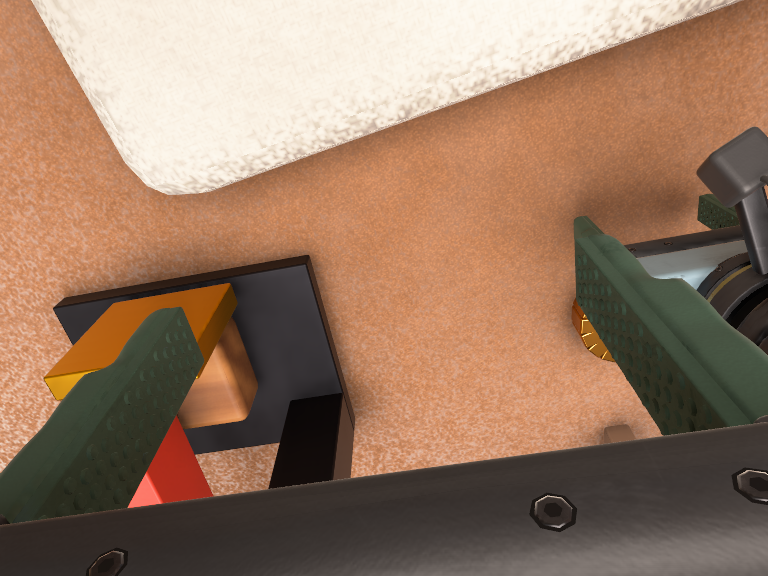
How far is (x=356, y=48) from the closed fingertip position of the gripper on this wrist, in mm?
199

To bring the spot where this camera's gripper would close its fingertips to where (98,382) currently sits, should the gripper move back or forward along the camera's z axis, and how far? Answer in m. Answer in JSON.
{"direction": "back", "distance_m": 0.031}

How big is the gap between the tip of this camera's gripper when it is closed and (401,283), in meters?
0.301

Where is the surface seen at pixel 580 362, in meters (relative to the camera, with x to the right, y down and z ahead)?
(0.181, 0.069, 0.489)

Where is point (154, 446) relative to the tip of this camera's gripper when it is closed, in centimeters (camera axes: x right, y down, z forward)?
(-5.3, 3.4, -2.5)

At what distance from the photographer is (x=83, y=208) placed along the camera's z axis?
1.389 ft

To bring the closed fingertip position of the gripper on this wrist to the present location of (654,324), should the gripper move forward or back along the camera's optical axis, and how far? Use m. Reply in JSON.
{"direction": "back", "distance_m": 0.050}

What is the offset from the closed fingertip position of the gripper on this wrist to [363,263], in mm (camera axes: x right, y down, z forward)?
(-15, -25, 292)

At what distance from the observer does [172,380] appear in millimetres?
140

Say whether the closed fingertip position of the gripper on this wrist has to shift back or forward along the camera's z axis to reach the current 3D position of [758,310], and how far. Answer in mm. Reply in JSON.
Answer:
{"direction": "forward", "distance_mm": 89}

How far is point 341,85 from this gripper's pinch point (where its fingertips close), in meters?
0.196

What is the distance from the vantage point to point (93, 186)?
415 mm

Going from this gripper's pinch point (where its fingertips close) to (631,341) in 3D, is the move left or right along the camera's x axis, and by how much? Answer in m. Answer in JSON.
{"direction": "right", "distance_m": 0.054}

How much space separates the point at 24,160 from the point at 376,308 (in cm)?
29.8

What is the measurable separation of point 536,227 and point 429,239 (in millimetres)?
87

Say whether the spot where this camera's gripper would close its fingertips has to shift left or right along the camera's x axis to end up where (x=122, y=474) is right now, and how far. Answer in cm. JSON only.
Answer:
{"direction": "left", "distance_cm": 5.4}

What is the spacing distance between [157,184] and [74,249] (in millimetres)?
152

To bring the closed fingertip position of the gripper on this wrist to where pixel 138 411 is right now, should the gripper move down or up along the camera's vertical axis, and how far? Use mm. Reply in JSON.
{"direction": "down", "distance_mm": 24}

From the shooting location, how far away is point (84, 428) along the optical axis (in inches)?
4.27

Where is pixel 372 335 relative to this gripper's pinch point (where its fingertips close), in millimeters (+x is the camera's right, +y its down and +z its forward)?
(-9, 38, 324)
